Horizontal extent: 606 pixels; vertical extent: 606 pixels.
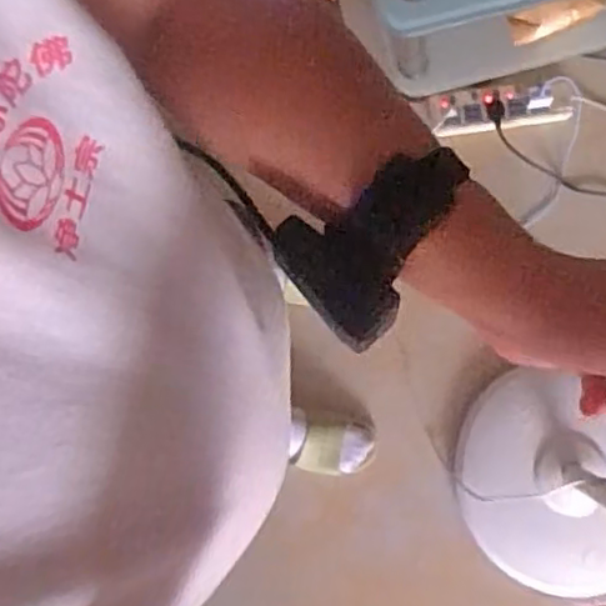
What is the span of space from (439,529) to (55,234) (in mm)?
1298

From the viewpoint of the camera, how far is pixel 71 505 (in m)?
0.30

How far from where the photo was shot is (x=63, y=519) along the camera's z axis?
11.82 inches

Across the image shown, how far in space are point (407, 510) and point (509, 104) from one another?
0.77 m

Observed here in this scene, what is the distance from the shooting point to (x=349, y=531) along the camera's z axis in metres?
1.51

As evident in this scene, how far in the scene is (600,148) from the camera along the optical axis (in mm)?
1473

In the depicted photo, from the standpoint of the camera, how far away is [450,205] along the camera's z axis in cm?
37.5

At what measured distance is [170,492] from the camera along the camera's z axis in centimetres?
35.0

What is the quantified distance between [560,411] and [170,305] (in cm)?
119.2

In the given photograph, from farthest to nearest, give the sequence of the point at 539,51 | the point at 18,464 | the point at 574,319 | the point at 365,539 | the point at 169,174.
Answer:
the point at 365,539 > the point at 539,51 > the point at 574,319 > the point at 169,174 > the point at 18,464

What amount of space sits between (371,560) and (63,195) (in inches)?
52.47

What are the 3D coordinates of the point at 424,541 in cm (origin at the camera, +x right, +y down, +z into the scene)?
(22.5, 42.1, 146.9)

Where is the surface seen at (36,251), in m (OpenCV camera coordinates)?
(-0.084, -0.018, 0.270)

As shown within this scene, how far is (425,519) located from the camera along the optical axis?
1467 mm

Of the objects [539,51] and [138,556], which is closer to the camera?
[138,556]

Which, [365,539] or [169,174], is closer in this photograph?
[169,174]

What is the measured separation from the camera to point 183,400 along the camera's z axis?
0.36m

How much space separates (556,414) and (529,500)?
0.16 m

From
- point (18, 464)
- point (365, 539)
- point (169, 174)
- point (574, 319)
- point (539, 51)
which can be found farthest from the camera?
point (365, 539)

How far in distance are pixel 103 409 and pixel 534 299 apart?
0.20 meters

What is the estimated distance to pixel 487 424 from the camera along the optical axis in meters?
1.44

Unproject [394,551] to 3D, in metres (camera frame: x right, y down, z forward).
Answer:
(0.173, 0.440, 1.484)
